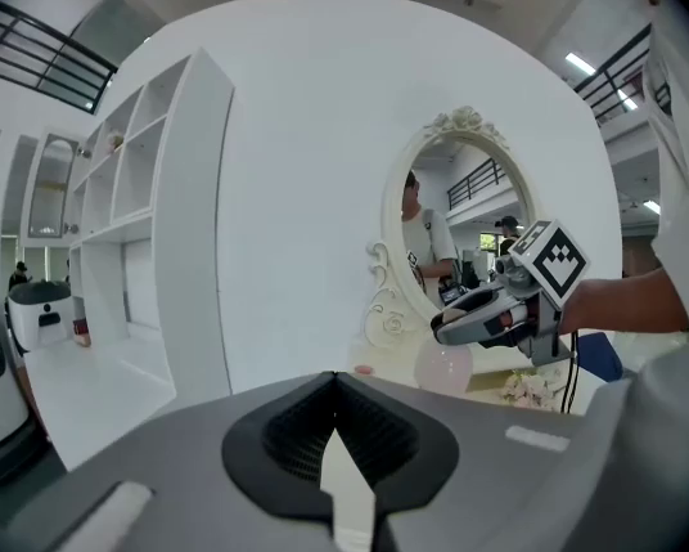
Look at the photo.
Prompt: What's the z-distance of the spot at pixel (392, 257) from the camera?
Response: 51.6 cm

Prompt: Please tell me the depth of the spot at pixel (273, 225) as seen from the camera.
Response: 58.2 cm

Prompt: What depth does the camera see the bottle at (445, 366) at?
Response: 20.8 cm

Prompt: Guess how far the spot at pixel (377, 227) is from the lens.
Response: 54.1 cm

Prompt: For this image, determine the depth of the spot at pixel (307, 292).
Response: 58.1 cm

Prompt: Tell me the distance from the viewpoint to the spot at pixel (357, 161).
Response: 53.5 cm

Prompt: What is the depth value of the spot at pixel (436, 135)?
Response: 48.5 cm

